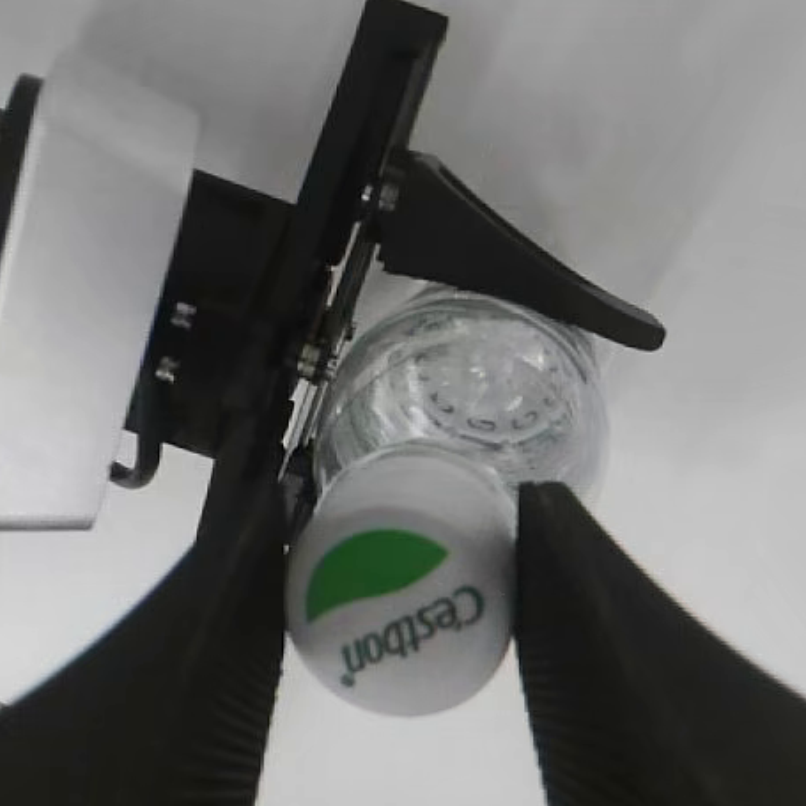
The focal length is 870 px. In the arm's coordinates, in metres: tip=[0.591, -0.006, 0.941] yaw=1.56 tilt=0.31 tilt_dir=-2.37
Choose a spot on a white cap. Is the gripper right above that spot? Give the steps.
White cap: pixel (401, 613)
Spot straight below the gripper: (405, 548)
Error right in the image ≈ 0.003 m
Error up in the image ≈ -0.002 m
Image right, in the arm's axes = (cos(yaw), sin(yaw)) = (cos(1.56), sin(1.56)) = (0.011, 1.000)
Image up, in the arm's axes = (-sin(yaw), cos(yaw)) = (-1.000, 0.011)
Move = error right × image right + error up × image up = 0.003 × (0.011, 1.000) + (-0.002) × (-1.000, 0.011) = (0.002, 0.003) m
New position = tip + move = (0.591, -0.006) + (0.002, 0.003) = (0.593, -0.003) m
Distance to move = √(0.002² + 0.003²) = 0.004 m
Lined up (within 0.02 m)? 0.004 < 0.02, so yes
